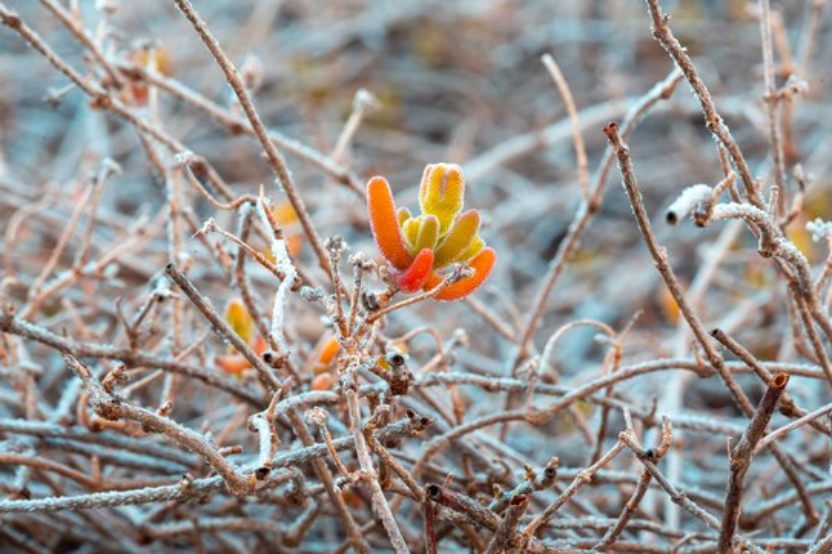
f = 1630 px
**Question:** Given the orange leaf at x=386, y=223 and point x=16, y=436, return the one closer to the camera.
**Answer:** The orange leaf at x=386, y=223

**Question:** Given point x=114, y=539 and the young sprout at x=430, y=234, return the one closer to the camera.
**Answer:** The young sprout at x=430, y=234

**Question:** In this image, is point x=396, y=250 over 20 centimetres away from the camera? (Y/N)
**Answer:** Y

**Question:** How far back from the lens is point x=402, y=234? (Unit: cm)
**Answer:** Roughly 33.6 centimetres

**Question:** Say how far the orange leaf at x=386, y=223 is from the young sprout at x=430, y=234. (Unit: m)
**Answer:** Roughly 0.010 metres

